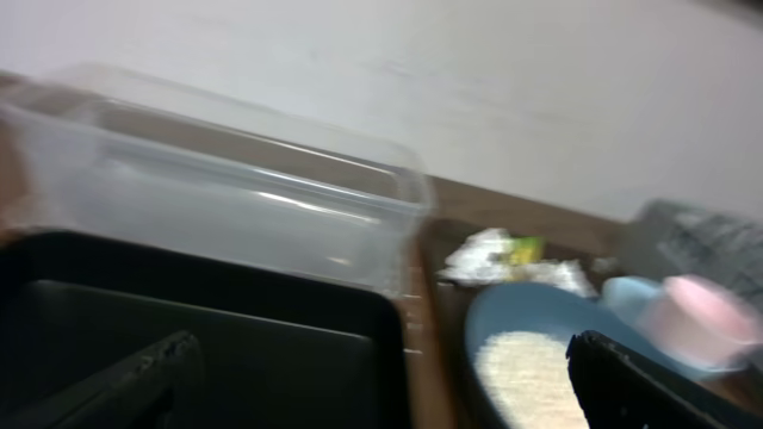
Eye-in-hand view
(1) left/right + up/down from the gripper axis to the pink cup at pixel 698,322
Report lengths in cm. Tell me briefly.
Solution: Move 26.0 centimetres to the right and 14.6 centimetres down.
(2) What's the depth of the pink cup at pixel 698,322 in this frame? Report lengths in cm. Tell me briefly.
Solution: About 31.7 centimetres.
